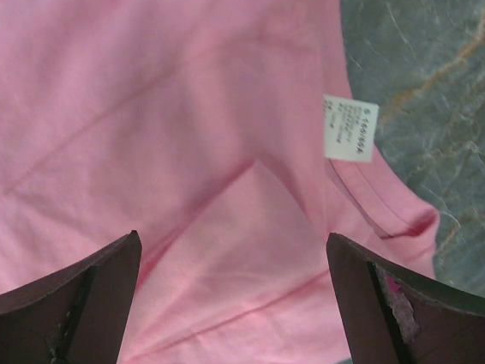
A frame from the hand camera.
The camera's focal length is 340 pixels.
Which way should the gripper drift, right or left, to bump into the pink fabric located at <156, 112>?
left

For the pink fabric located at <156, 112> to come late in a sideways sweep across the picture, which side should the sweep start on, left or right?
right

